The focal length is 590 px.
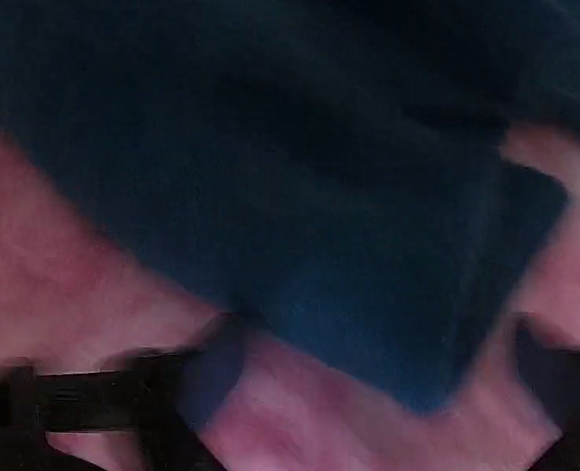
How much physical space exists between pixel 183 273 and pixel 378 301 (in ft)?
0.19

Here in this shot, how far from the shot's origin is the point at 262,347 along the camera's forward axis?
17.9cm

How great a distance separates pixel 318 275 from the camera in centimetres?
16.9

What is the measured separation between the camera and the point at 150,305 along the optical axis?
0.592ft

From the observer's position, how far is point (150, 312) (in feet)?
0.59

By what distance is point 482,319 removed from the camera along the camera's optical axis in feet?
0.62

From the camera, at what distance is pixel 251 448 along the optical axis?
164 mm

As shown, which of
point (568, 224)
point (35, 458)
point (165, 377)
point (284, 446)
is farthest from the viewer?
point (568, 224)

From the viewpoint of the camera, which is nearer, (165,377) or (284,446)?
(165,377)

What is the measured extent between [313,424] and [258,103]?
0.10 meters

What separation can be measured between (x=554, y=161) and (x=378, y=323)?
0.13 m

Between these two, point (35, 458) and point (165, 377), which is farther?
point (165, 377)

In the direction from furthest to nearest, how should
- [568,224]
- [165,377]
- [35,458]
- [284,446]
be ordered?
[568,224] → [284,446] → [165,377] → [35,458]

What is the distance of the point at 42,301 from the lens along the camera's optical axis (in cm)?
17.7

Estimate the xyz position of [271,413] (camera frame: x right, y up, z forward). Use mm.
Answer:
(-6, -53, 170)

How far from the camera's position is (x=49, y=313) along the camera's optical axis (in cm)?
17.6

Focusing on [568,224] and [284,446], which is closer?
[284,446]

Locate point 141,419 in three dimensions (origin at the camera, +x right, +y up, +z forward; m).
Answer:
(-0.022, -0.026, 0.080)

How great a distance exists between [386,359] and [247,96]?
9.1 centimetres

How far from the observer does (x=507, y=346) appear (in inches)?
7.41

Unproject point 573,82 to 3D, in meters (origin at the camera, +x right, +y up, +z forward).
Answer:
(0.138, 0.074, 0.256)

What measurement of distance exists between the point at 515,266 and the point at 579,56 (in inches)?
5.48

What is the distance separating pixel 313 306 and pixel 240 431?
0.04 meters
